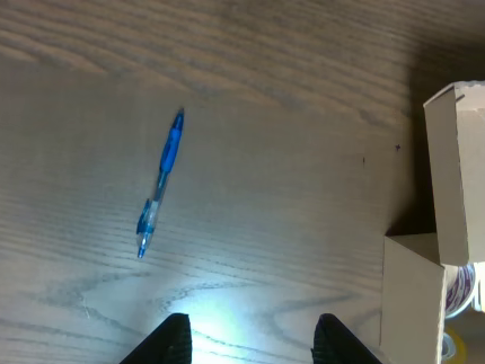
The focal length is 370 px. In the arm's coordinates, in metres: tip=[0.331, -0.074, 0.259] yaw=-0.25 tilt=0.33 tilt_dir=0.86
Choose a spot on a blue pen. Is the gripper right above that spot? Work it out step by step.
Blue pen: at (148, 219)
Spot straight below the gripper: (206, 194)
Gap right in the picture ≈ -0.055 m
Gap up in the picture ≈ -0.023 m
Picture right, in the arm's axes = (cos(yaw), sin(yaw)) = (cos(-0.25), sin(-0.25)) = (0.969, -0.247)
Picture up, in the arm's axes = (-sin(yaw), cos(yaw)) = (0.247, 0.969)
Move = gap right × picture right + gap up × picture up = -0.055 × (0.969, -0.247) + (-0.023) × (0.247, 0.969) = (-0.059, -0.009) m
Goal = tip + move = (0.331, -0.074) + (-0.059, -0.009) = (0.272, -0.083) m
Distance to move = √((-0.059)² + (-0.009)²) = 0.060 m
Lined up (within 0.02 m)? 0.060 ≥ 0.02, so no
